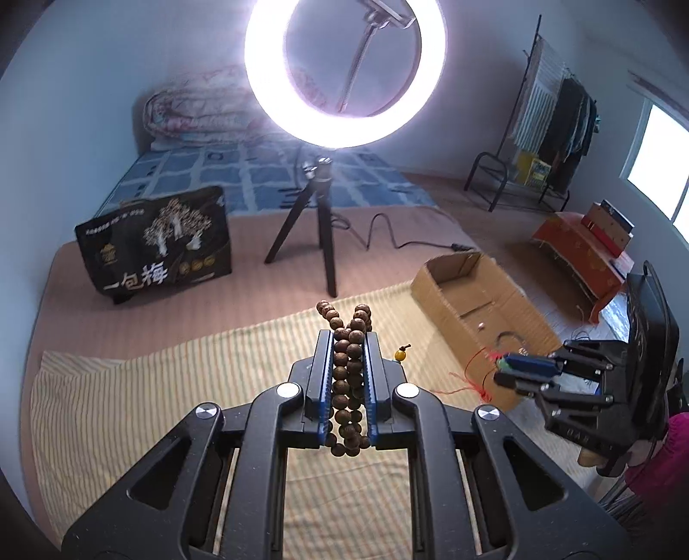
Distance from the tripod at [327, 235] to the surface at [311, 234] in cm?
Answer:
14.8 cm
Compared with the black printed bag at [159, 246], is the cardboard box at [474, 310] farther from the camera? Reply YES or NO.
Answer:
YES
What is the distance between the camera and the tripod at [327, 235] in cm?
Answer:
37.8 cm
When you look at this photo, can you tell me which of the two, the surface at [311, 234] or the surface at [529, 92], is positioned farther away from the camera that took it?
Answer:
the surface at [529, 92]
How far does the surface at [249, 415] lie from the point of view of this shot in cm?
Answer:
6.6 cm
